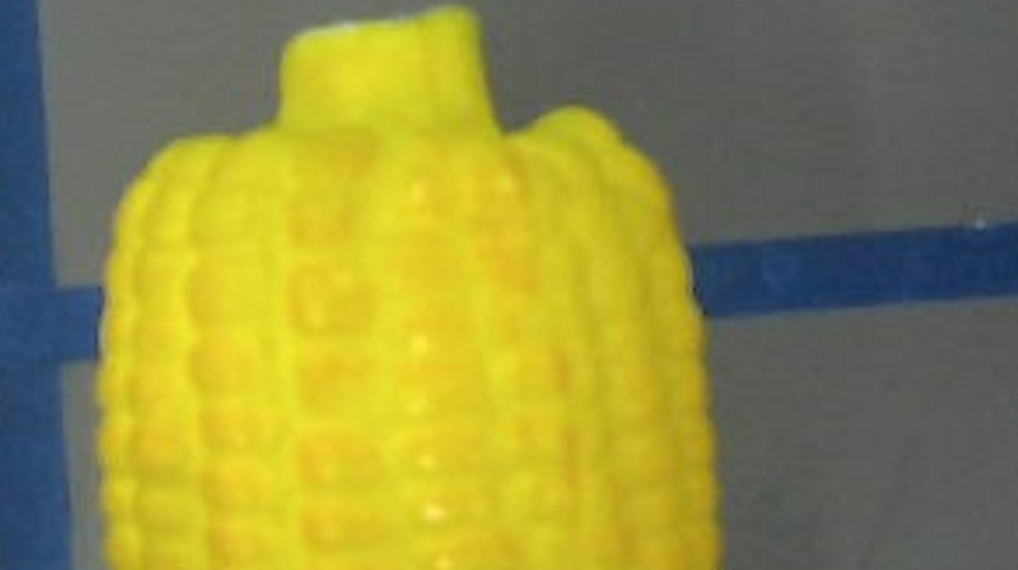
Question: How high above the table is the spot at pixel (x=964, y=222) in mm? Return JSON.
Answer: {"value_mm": 0}

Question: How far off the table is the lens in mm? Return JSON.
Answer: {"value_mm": 213}

